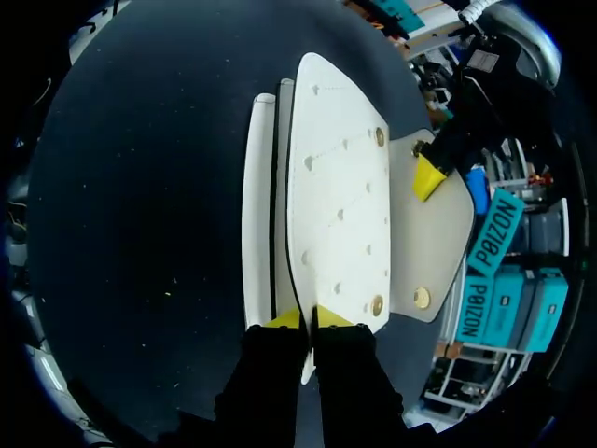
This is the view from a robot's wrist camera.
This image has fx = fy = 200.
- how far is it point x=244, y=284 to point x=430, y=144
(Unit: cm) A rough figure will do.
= 19
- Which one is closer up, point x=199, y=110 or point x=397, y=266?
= point x=199, y=110
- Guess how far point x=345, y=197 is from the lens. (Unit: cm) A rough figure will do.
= 13
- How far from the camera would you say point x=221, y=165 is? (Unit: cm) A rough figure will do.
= 12
